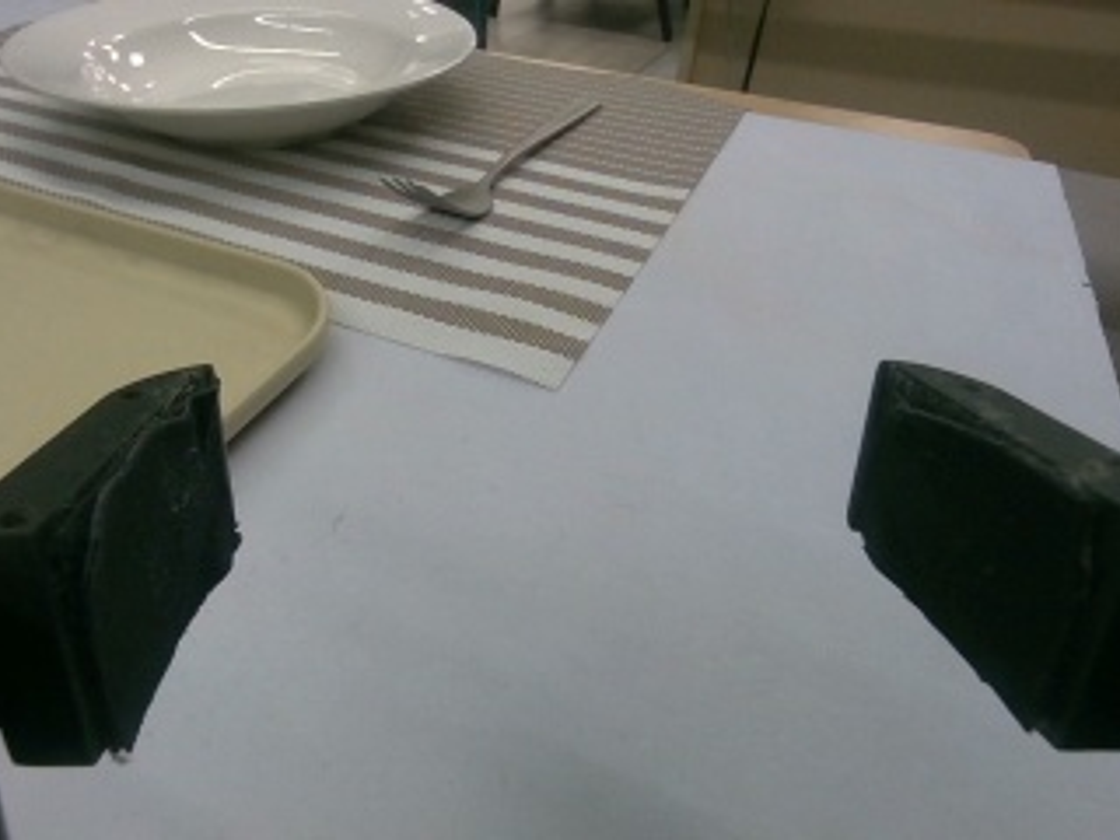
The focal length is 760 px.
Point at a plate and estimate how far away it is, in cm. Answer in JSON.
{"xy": [218, 71], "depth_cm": 40.1}
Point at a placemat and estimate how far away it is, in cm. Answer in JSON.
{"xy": [491, 288], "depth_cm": 25.9}
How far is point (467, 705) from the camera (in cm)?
14.5
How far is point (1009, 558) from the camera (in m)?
0.076
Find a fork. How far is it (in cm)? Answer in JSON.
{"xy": [467, 201], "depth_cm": 30.0}
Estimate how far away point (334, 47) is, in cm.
41.3
